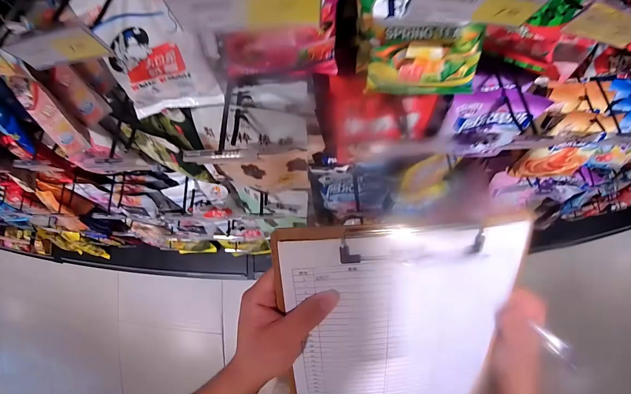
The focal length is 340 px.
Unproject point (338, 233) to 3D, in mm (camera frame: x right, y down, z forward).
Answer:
(18, 28, 258)

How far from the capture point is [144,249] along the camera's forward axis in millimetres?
1378

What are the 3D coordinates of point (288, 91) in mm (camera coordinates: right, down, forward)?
(-37, -141, 438)

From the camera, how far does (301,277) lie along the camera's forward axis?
10.73 inches

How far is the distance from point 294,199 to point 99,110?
408 millimetres

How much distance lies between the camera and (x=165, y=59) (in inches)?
11.25

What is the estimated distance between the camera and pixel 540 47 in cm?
26.3

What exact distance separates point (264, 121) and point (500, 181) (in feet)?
1.72

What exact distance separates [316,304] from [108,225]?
109.6cm

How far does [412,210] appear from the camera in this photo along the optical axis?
938mm

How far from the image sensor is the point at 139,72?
0.963ft

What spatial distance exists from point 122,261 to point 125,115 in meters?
1.27

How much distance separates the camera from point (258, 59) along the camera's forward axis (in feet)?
0.93

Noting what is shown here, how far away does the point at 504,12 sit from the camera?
15.0cm

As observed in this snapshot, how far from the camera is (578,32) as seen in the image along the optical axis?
158 millimetres

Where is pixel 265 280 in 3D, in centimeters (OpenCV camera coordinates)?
(-4.3, 7.2, 28.1)
